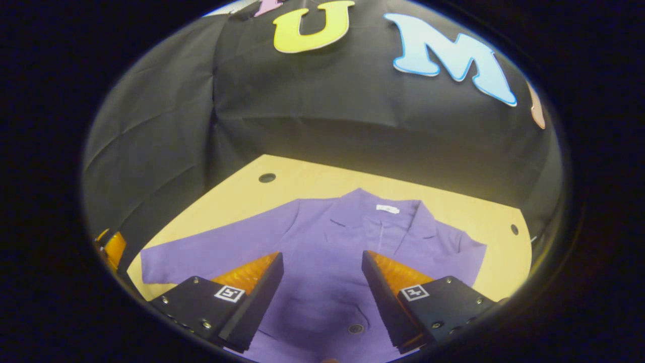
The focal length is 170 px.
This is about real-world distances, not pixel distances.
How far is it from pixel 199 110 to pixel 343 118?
2.569 ft

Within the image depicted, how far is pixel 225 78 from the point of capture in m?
0.46

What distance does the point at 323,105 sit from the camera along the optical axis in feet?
1.32

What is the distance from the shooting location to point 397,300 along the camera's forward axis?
0.06 m

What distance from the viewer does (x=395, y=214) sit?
0.34 m

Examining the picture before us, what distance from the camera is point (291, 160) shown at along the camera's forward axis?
22.56 inches

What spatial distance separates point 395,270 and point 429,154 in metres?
0.39

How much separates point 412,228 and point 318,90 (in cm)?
45.6

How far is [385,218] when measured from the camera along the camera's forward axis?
1.075 ft

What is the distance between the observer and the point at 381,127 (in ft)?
1.24

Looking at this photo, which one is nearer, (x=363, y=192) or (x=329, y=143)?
(x=363, y=192)

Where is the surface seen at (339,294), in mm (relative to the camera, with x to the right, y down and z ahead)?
(24, 183, 188)

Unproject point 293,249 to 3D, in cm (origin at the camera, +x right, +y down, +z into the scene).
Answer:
(-5.4, 12.7, 26.2)

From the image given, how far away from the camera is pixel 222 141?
2.302 ft

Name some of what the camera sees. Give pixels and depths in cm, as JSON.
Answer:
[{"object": "purple jacket", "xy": [322, 242], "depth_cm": 27.9}, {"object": "wooden table", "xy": [312, 179], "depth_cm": 46.6}]

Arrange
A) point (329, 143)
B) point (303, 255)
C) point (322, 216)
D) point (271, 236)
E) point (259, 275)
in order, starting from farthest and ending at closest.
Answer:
point (329, 143) > point (322, 216) > point (271, 236) > point (303, 255) > point (259, 275)

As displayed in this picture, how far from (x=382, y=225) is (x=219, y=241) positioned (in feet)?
1.12

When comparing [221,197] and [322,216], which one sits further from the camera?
[221,197]
